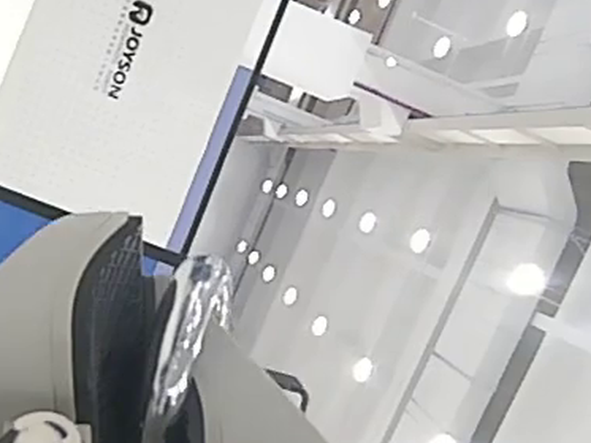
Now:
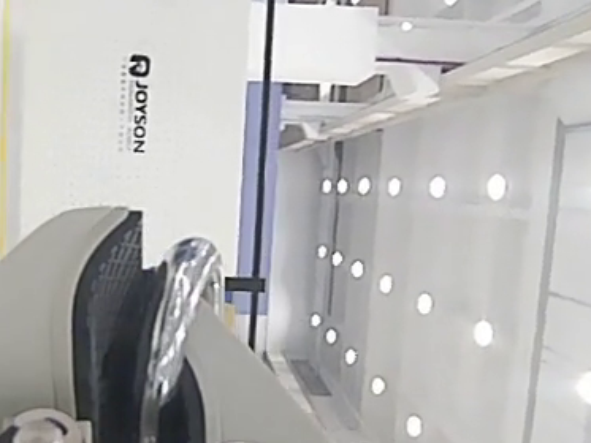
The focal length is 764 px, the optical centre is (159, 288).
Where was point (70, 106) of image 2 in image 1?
[58, 28]
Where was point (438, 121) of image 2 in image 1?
[389, 160]
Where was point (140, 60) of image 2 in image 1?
[142, 8]
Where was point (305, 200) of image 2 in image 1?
[243, 192]
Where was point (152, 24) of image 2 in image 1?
out of view
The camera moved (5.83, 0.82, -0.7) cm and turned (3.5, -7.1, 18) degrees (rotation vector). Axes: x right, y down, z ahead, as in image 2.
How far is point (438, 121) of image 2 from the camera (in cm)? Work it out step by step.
Same point in image 1: (389, 160)
Lens distortion: small
Corrected for the turn = (389, 160) rotated by (-3.5, 7.1, -18) degrees = (446, 121)
Parallax in x = 446 - 438 = 8 px, too small to triangulate
Depth by eye: about 696.5 cm
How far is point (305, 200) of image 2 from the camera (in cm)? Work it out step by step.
Same point in image 1: (243, 192)
Lens distortion: small
Corrected for the turn = (243, 192) rotated by (-3.5, 7.1, -18) degrees = (311, 201)
Parallax in x = 311 - 305 = 6 px, too small to triangulate
Depth by eye: about 760.1 cm
